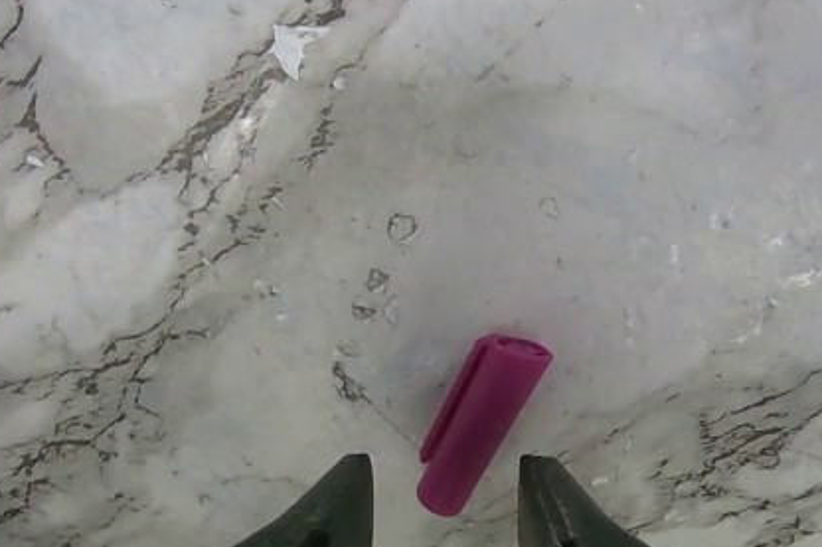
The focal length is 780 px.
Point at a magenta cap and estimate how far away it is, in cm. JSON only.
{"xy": [502, 370], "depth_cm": 15.2}
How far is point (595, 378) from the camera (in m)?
0.160
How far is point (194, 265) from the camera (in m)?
0.155
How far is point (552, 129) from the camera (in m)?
0.141
